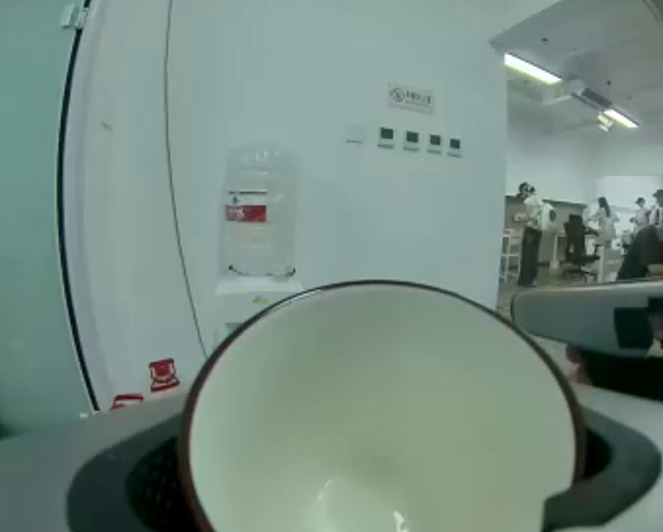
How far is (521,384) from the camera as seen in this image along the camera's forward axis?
0.234 ft

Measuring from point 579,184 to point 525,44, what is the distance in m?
4.78

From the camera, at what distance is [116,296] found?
1.08m

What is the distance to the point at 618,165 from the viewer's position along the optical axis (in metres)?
3.97

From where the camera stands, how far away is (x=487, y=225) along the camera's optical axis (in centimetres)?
155.1

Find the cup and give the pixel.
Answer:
(378, 450)

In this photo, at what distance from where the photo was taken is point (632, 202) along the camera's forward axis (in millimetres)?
3748

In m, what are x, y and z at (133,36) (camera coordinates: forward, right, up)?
(0.872, -0.813, 0.863)

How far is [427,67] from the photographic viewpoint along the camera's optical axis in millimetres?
1244

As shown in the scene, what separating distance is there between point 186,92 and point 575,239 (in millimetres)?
6062

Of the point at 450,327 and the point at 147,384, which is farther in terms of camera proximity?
the point at 147,384

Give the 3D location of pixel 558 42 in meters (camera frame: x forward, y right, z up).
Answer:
(2.516, 2.900, 2.939)

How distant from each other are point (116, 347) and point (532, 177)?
5.38 meters

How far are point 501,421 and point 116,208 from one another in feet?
4.30

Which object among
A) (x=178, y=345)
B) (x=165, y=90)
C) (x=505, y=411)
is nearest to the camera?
(x=505, y=411)

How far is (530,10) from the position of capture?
3.169 feet

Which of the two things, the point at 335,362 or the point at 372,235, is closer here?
the point at 335,362

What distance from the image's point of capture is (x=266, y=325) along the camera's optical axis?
89 millimetres
